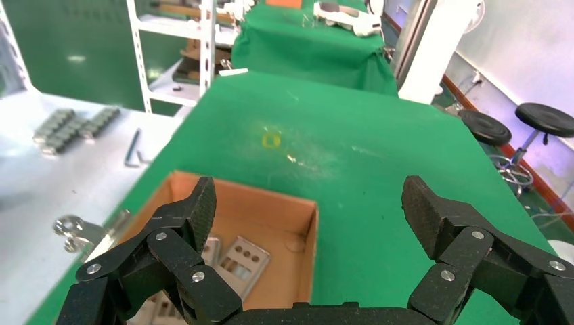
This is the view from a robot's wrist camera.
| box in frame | yes |
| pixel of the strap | not in frame |
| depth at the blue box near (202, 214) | can't see any blue box |
